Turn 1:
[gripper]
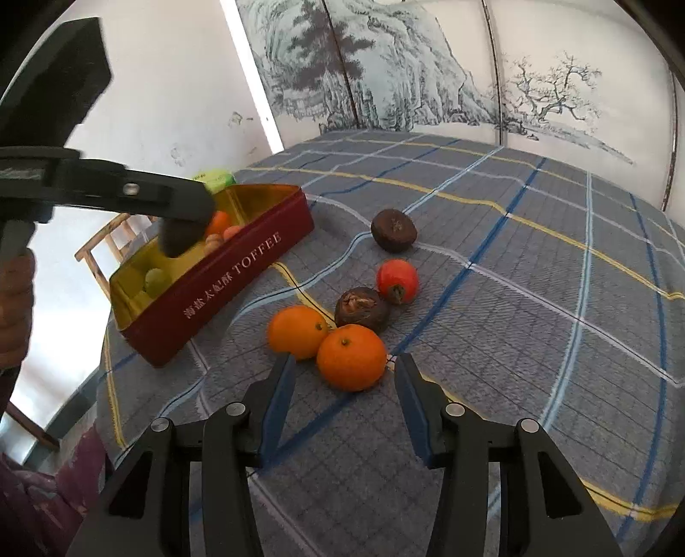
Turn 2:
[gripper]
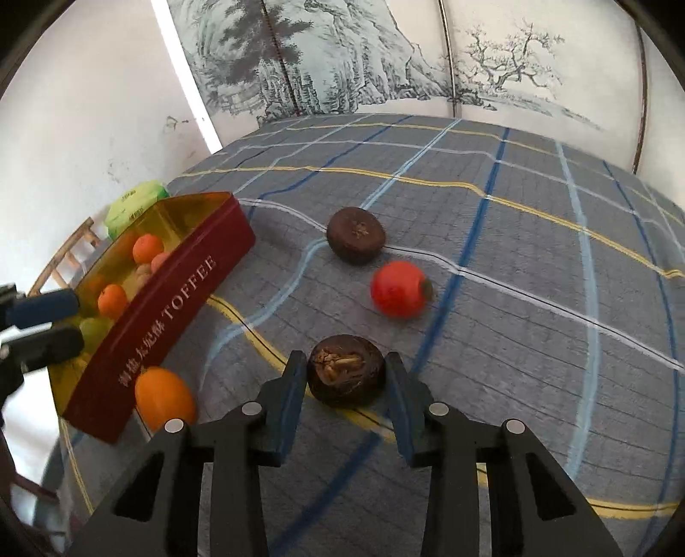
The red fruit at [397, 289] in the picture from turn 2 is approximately 0.03 m in width.
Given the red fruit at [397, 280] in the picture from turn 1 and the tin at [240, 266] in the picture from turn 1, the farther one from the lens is the tin.
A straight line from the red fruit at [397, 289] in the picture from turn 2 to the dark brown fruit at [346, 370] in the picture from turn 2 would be 0.05 m long.
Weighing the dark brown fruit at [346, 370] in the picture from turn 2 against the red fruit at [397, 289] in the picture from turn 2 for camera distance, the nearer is the dark brown fruit.
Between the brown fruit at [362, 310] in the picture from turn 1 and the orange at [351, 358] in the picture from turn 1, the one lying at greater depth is the brown fruit.
